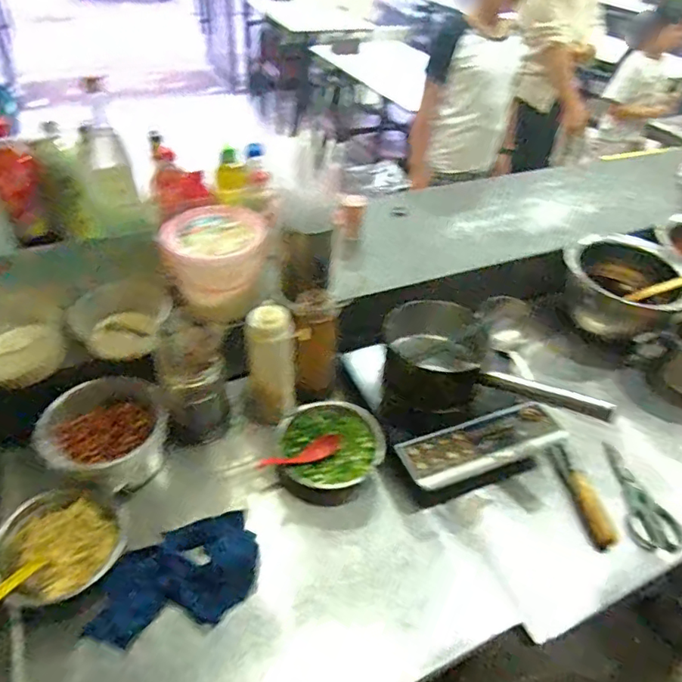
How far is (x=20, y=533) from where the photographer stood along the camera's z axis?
69.3cm

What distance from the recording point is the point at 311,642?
652mm

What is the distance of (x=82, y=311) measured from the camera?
2.696ft

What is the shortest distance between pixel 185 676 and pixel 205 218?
0.65 metres

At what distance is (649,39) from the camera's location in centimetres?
215.9

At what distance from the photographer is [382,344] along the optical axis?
92.4 centimetres

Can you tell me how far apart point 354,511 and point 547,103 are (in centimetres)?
179.0

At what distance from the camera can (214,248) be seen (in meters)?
0.82

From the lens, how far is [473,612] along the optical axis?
68.3 centimetres

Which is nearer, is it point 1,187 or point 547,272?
point 1,187

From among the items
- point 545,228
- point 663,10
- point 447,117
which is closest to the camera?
point 545,228

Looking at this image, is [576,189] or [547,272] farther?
[576,189]

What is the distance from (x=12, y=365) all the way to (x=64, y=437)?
12.8cm

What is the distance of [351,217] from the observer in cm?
104.1

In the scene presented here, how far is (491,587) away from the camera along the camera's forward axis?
705 millimetres

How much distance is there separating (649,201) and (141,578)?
1.44 meters

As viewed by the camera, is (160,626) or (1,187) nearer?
(160,626)

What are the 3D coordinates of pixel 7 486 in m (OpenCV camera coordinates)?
(-0.462, 0.202, 0.728)

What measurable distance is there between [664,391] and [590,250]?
31.6cm

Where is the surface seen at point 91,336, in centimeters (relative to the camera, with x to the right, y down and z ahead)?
(-39.2, -0.8, 82.5)

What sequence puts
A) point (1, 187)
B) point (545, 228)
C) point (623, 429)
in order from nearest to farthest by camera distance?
point (1, 187) < point (623, 429) < point (545, 228)

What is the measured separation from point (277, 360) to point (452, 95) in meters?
1.24

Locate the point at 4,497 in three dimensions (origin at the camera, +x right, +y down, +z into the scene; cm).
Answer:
(-46.2, 21.4, 71.9)
